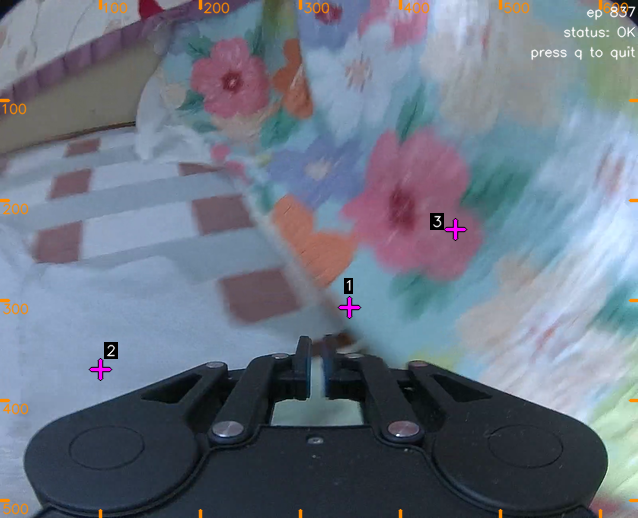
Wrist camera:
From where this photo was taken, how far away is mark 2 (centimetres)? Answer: 18.1 cm
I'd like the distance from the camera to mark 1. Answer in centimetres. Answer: 24.5 cm
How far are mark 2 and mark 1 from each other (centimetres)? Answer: 21.4 cm
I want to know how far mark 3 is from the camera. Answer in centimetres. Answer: 23.1 cm
